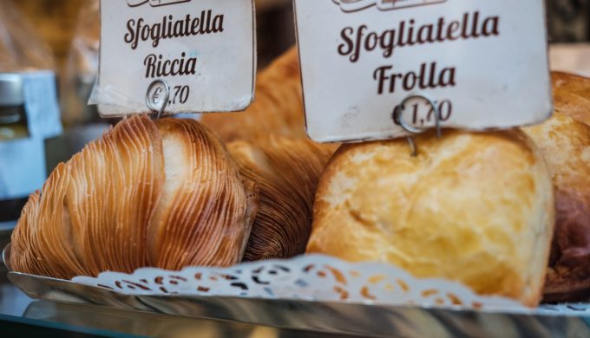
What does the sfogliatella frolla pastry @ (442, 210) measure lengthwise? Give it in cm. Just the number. 8.7
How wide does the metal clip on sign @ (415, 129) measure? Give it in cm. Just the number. 1.8
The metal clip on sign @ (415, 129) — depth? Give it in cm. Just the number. 35.7
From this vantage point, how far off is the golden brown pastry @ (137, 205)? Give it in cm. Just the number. 37.2
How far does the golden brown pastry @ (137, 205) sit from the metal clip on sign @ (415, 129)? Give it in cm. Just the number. 11.4
